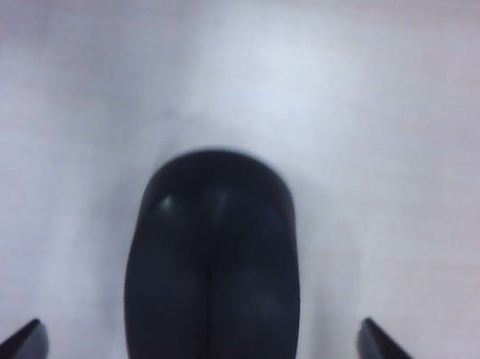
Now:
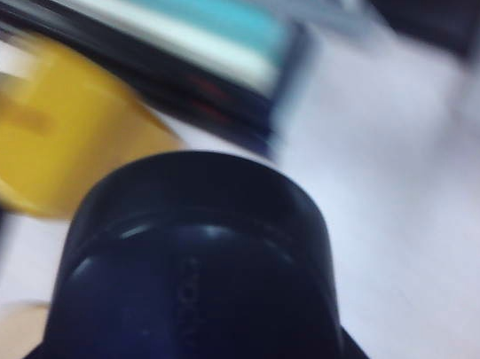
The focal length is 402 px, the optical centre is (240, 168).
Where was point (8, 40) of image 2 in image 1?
out of view
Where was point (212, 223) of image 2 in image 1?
moved
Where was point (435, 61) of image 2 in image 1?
out of view
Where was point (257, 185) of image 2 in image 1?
on the gripper
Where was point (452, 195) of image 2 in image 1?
[219, 17]
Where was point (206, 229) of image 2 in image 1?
moved
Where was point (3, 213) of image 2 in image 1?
out of view
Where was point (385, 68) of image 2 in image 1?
out of view
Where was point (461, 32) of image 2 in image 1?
out of view
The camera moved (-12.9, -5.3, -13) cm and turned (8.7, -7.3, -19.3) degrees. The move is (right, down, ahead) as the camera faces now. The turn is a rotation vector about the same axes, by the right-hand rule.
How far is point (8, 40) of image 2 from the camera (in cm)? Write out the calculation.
Same point in image 1: out of view, so can't triangulate
Depth by eye ~ 37.1 cm
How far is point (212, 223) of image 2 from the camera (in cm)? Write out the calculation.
Same point in image 1: it moved, so can't triangulate
Depth by eye ~ 7.2 cm
